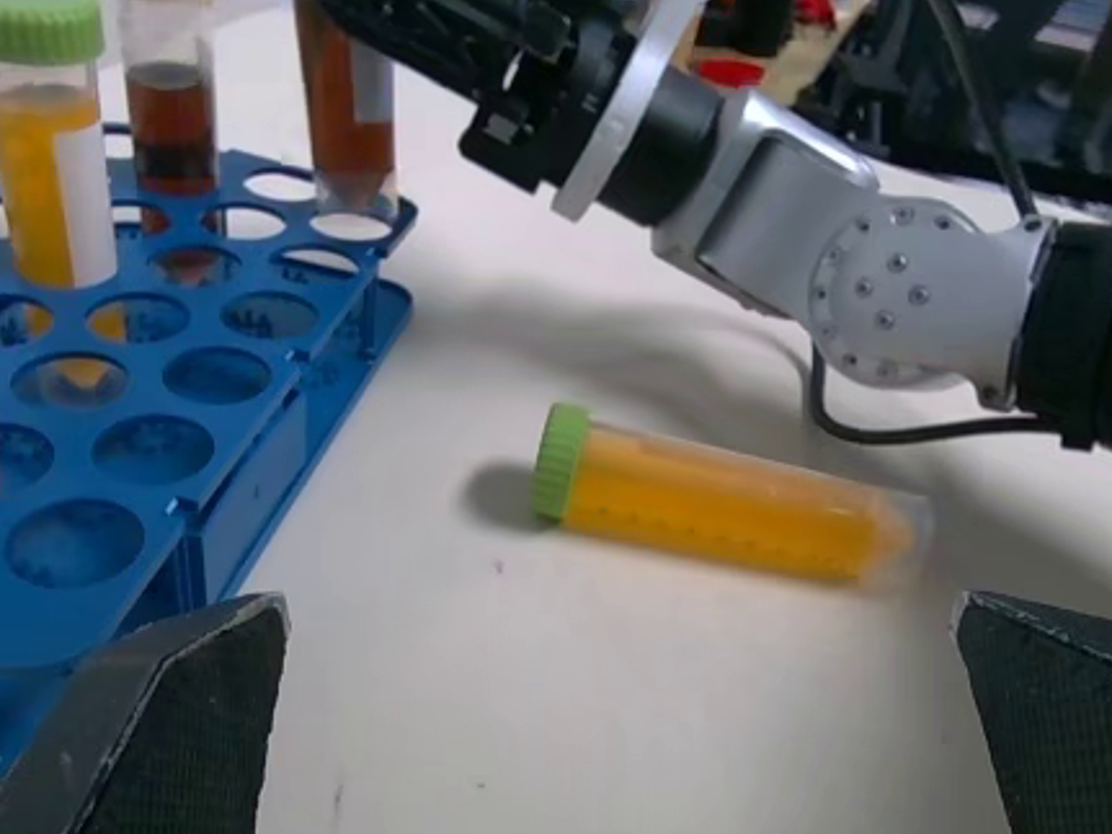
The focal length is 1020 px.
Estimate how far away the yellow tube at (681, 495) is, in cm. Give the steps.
Real span: about 11.9 cm
Endpoints: (540, 458), (919, 559)
Span in pixels = sqrt((919 - 540)^2 + (559 - 458)^2) = 392 px
Depth = focal length * real span / span in pixels = 1020 * 11.9 / 392 = 31.0 cm
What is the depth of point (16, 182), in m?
0.270
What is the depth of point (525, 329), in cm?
38.8
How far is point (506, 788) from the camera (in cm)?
23.0
